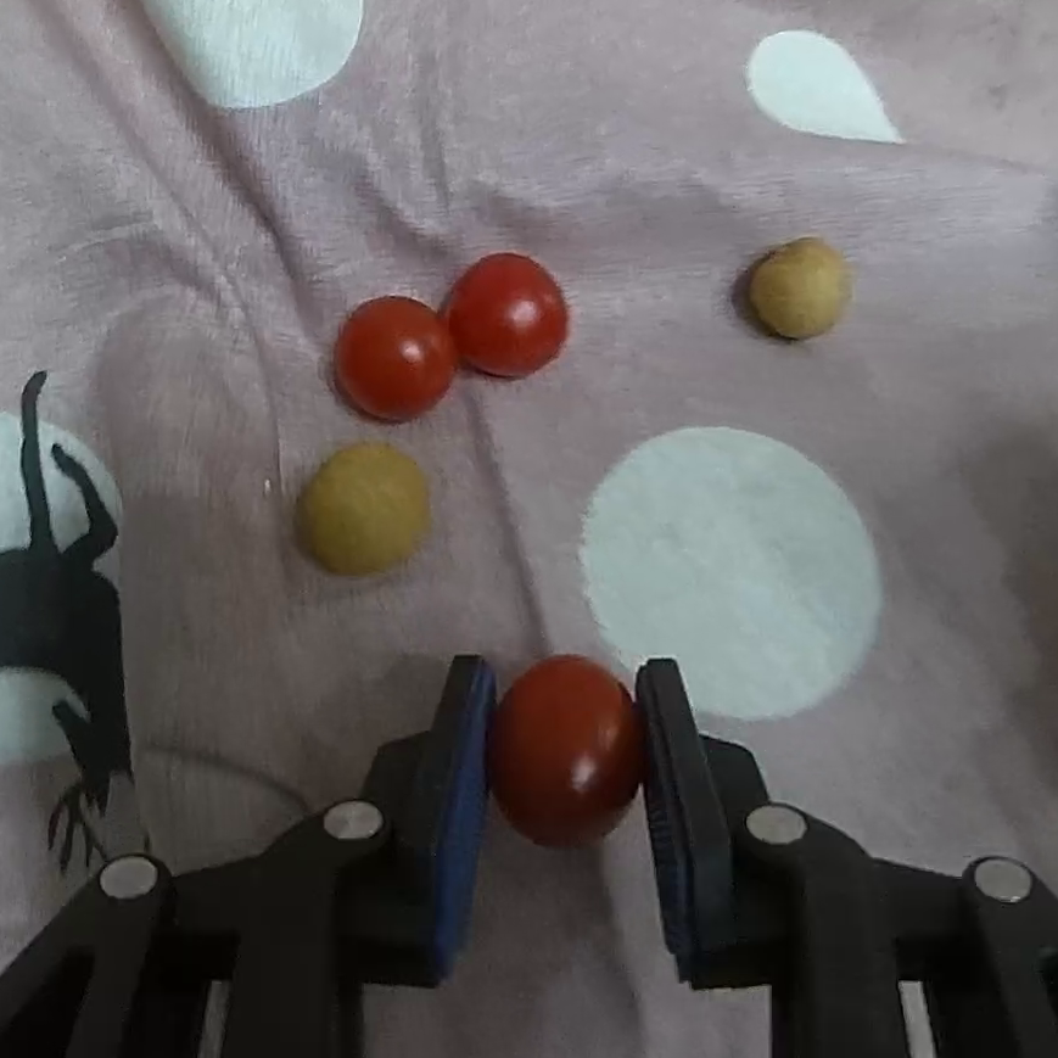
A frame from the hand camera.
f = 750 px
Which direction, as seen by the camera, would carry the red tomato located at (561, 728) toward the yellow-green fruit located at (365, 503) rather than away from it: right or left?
Left.
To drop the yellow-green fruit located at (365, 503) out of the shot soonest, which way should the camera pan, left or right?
Right.
